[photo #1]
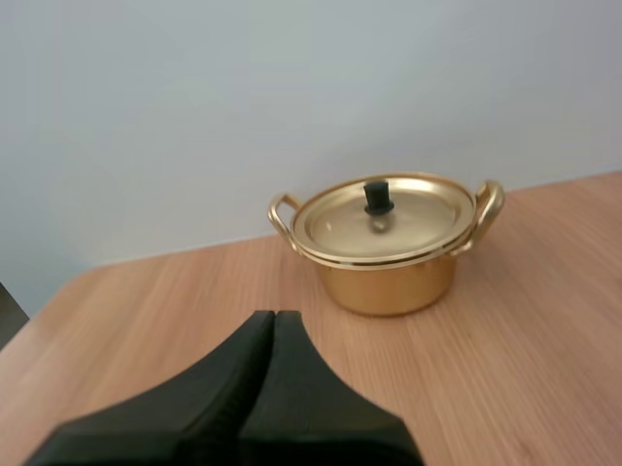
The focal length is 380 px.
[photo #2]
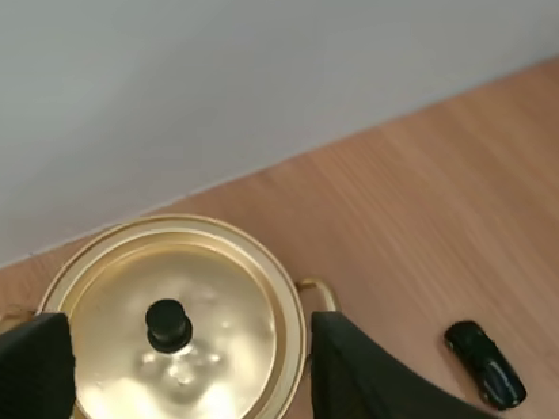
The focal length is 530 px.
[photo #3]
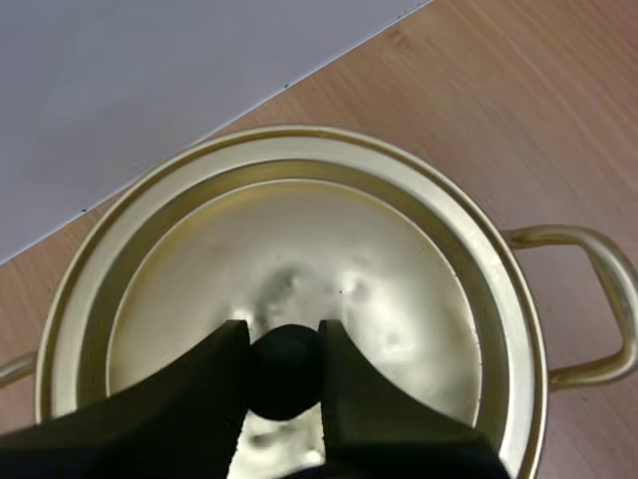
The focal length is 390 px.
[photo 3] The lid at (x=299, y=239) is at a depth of 141 millimeters.
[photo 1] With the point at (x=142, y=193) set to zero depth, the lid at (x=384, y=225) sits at -147 millimeters.
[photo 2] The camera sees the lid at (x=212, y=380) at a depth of 309 millimeters.
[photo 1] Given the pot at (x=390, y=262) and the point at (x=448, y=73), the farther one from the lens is the point at (x=448, y=73).
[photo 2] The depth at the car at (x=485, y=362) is 387 millimeters.
